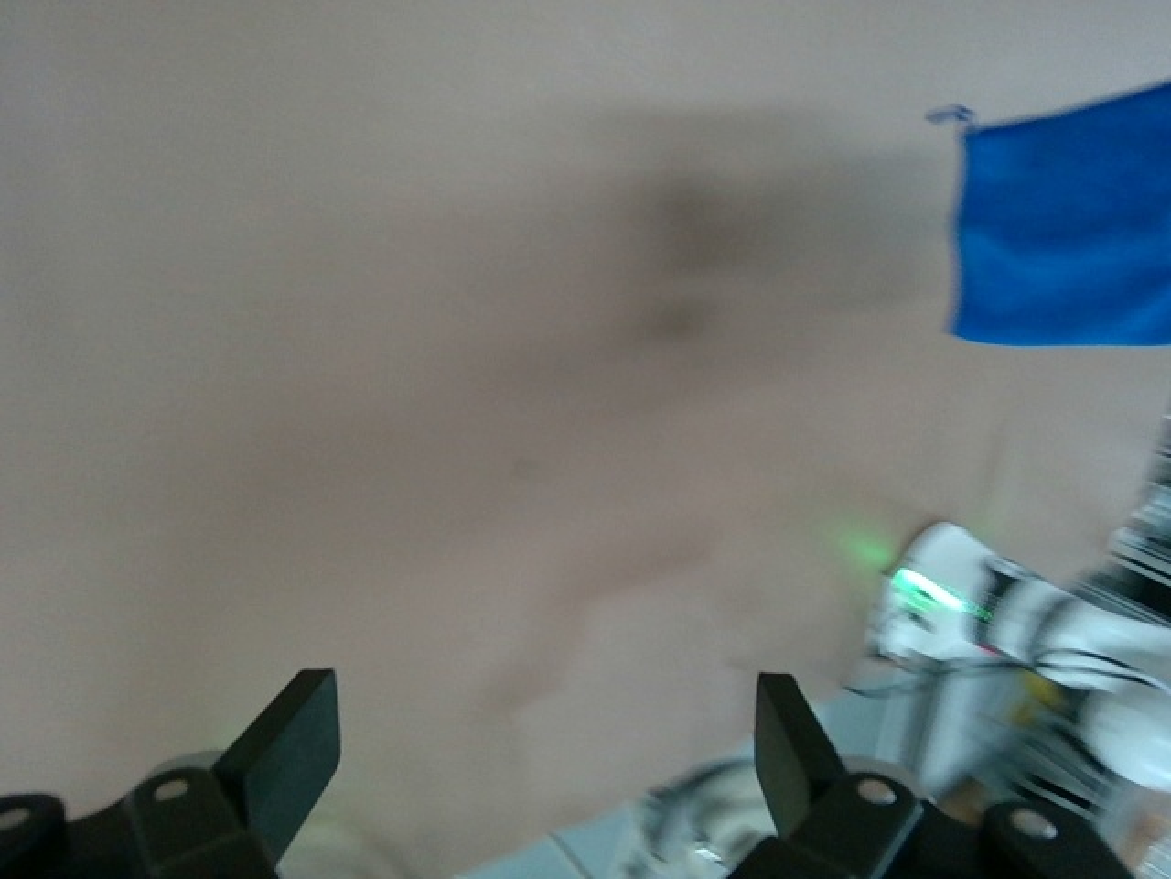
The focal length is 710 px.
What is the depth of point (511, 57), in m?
0.534
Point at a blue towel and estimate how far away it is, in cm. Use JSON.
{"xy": [1063, 229], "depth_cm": 50.0}
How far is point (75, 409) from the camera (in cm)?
47.1
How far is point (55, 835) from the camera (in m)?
0.102
